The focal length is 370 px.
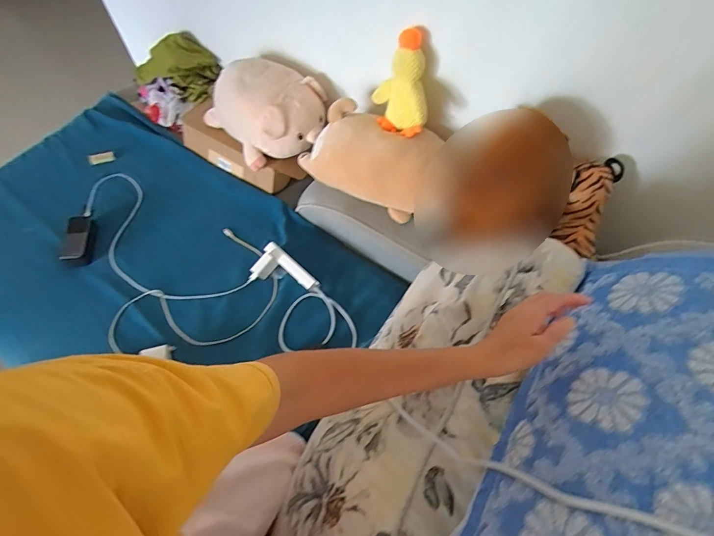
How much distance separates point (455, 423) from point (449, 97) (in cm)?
71.8

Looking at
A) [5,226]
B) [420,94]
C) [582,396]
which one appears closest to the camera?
[582,396]

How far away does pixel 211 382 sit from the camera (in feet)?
0.900

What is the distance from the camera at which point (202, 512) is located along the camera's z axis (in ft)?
1.465

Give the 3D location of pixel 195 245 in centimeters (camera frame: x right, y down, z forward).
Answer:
(-48.5, -6.8, 110.0)

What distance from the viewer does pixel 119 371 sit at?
0.222 metres

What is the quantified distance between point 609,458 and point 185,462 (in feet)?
1.279

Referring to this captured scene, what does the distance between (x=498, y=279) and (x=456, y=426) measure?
25.3cm

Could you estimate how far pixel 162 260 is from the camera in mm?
1075

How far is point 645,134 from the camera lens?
72.9cm

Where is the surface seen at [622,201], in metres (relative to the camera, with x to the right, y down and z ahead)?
(0.585, -0.148, 0.809)

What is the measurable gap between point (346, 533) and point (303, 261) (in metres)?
0.680

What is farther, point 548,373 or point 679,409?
point 548,373

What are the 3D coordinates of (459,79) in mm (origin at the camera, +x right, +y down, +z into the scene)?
(236, -435, 847)

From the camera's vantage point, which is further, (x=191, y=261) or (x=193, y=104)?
(x=193, y=104)

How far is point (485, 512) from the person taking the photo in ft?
1.375

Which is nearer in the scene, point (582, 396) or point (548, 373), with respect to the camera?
point (582, 396)

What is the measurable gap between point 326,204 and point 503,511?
797mm

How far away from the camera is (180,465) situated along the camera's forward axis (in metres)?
0.224

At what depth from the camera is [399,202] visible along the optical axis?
926 millimetres

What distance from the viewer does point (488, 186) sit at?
0.830 metres

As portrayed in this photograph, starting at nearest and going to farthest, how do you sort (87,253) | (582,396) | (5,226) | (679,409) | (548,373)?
(679,409) → (582,396) → (548,373) → (87,253) → (5,226)

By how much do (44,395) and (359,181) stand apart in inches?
31.73
